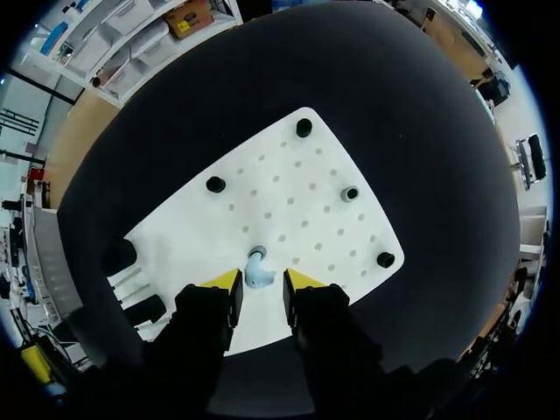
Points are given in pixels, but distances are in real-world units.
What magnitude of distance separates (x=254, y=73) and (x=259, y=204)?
135 mm

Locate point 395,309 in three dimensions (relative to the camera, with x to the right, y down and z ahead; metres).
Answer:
(0.119, 0.100, 0.124)

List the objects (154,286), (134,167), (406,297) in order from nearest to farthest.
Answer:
(406,297)
(154,286)
(134,167)

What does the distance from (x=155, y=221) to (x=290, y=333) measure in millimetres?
156

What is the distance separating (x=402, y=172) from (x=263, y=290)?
6.13 inches

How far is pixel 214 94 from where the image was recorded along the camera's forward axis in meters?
0.158

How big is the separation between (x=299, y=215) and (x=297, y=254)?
29 mm

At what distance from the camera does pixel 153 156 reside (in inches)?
6.36

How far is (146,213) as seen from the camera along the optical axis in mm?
158

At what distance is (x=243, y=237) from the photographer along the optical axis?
0.137 m

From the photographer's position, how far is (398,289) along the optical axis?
0.125 meters

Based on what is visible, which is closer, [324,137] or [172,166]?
[324,137]

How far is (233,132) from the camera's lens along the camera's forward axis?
0.152 metres

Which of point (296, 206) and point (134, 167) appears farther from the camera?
point (134, 167)

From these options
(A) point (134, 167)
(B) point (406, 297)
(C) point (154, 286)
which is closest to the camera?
(B) point (406, 297)

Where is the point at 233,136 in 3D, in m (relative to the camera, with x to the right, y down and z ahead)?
(-0.031, -0.058, 0.152)

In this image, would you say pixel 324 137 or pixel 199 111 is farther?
pixel 199 111

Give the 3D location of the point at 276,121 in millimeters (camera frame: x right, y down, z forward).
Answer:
(6, -71, 148)

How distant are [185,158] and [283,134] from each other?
92 mm

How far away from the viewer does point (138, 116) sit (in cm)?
17.0

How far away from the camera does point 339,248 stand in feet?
0.422

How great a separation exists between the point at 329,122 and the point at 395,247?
12.0 cm

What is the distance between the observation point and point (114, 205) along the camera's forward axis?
0.166 metres
